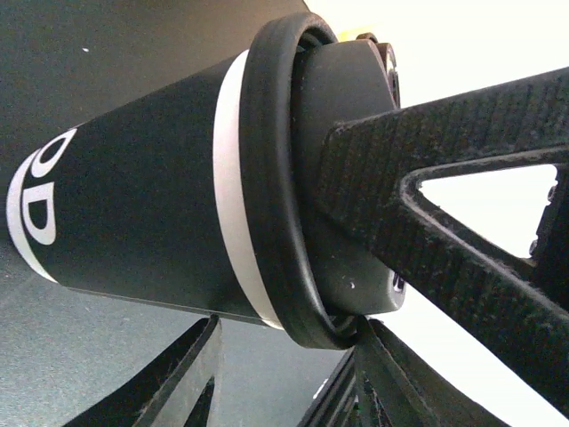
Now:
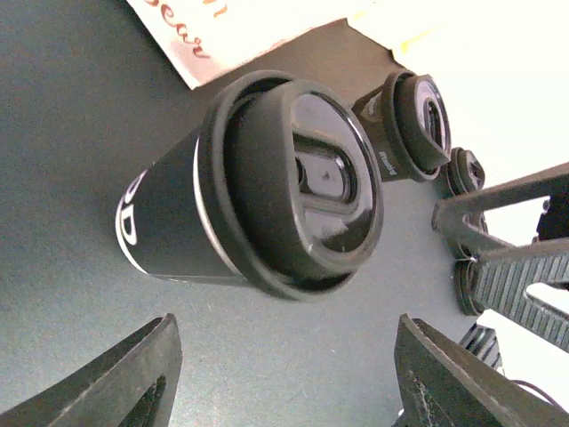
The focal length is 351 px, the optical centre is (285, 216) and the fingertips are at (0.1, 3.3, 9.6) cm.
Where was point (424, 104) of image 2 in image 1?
[390, 74]
